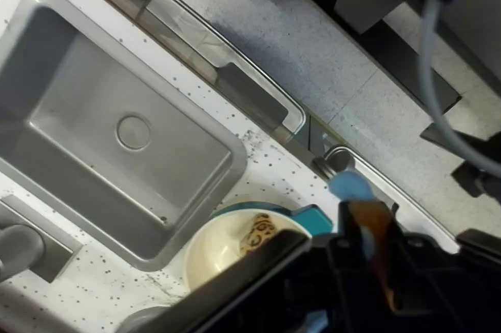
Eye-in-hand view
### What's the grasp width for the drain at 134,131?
4.1 centimetres

